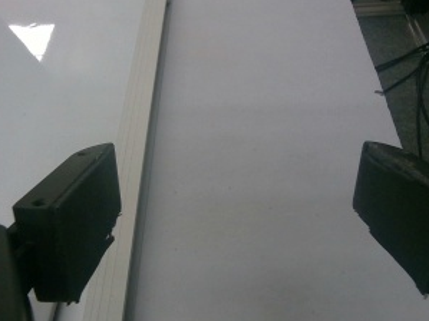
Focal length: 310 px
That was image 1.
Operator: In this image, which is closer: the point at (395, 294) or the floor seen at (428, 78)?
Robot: The point at (395, 294)
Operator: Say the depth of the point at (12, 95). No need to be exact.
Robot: 204mm
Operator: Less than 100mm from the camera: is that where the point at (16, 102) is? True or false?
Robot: False
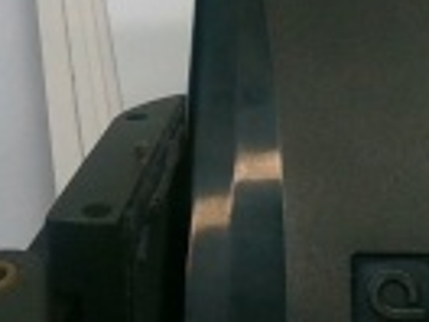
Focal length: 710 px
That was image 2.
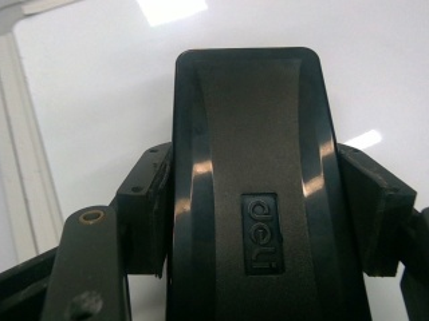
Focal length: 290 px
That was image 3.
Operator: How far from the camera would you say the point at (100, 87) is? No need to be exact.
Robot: 136mm
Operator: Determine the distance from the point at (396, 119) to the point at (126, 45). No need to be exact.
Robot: 131mm
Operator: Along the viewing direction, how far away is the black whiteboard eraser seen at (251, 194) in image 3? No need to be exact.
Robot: 80mm
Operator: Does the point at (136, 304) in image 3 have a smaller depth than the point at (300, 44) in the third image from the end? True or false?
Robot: True
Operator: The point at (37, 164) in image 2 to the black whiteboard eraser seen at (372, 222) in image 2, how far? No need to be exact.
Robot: 113mm
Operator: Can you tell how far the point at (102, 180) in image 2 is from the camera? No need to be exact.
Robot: 77mm
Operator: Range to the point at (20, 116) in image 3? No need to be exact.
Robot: 127mm
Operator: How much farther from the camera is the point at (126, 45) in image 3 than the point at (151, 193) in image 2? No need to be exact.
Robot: 67mm
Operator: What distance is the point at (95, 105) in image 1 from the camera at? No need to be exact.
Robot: 195mm
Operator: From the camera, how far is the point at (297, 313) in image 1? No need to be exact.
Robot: 129mm
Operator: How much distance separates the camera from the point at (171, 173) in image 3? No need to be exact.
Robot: 85mm
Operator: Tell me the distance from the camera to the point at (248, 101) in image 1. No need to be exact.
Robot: 191mm
